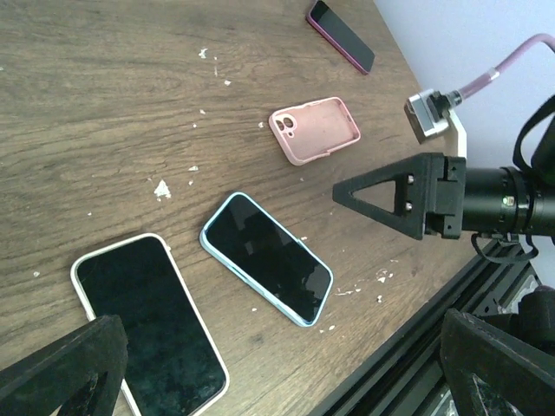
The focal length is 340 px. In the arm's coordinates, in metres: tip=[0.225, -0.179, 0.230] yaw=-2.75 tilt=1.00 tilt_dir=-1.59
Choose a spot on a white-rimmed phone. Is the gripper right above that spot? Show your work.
White-rimmed phone: pixel (241, 236)
Spot straight below the gripper: (137, 358)
Error right in the image ≈ 0.081 m
Error up in the image ≈ 0.116 m
Image right, in the arm's axes = (cos(yaw), sin(yaw)) = (cos(-2.75), sin(-2.75)) = (-0.924, -0.382)
Image up, in the arm's axes = (-sin(yaw), cos(yaw)) = (0.382, -0.924)
Move = error right × image right + error up × image up = 0.081 × (-0.924, -0.382) + 0.116 × (0.382, -0.924) = (-0.031, -0.138) m
New position = tip + move = (0.225, -0.179) + (-0.031, -0.138) = (0.194, -0.317) m
Distance to move = √((-0.031)² + (-0.138)²) = 0.141 m
Lined up (within 0.02 m)? 0.141 ≥ 0.02, so no
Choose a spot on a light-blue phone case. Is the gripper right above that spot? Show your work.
Light-blue phone case: pixel (209, 247)
Spot straight below the gripper: (137, 358)
Error right in the image ≈ 0.049 m
Error up in the image ≈ 0.098 m
Image right, in the arm's axes = (cos(yaw), sin(yaw)) = (cos(-2.75), sin(-2.75)) = (-0.924, -0.382)
Image up, in the arm's axes = (-sin(yaw), cos(yaw)) = (0.382, -0.924)
Move = error right × image right + error up × image up = 0.049 × (-0.924, -0.382) + 0.098 × (0.382, -0.924) = (-0.008, -0.109) m
New position = tip + move = (0.225, -0.179) + (-0.008, -0.109) = (0.217, -0.288) m
Distance to move = √((-0.008)² + (-0.109)²) = 0.109 m
Lined up (within 0.02 m)? 0.109 ≥ 0.02, so no
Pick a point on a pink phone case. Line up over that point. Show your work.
Pink phone case: pixel (315, 129)
Spot straight below the gripper: (137, 358)
Error right in the image ≈ 0.188 m
Error up in the image ≈ 0.299 m
Image right, in the arm's axes = (cos(yaw), sin(yaw)) = (cos(-2.75), sin(-2.75)) = (-0.924, -0.382)
Image up, in the arm's axes = (-sin(yaw), cos(yaw)) = (0.382, -0.924)
Move = error right × image right + error up × image up = 0.188 × (-0.924, -0.382) + 0.299 × (0.382, -0.924) = (-0.059, -0.348) m
New position = tip + move = (0.225, -0.179) + (-0.059, -0.348) = (0.166, -0.527) m
Distance to move = √((-0.059)² + (-0.348)²) = 0.353 m
Already lined up (within 0.02 m)? 0.353 ≥ 0.02, so no
